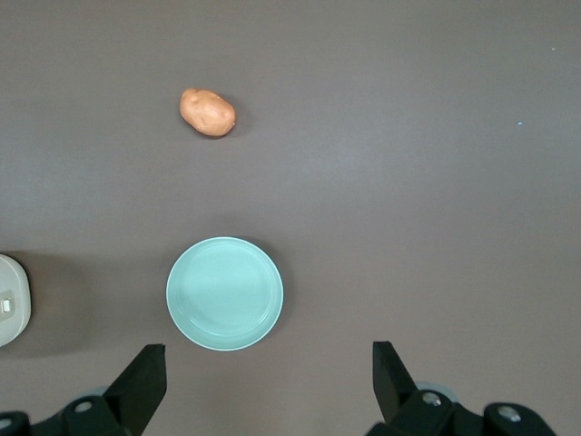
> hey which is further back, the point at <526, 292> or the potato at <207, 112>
It would be the point at <526, 292>.
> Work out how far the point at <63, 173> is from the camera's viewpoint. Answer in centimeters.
I'd estimate 59.8 cm.
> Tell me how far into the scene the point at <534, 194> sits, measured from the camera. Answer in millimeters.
Roughly 628 mm.
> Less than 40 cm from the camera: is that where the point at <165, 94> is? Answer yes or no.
no
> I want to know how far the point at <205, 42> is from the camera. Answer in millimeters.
Close to 592 mm.
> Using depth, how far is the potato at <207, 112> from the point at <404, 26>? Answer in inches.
approx 14.6 in
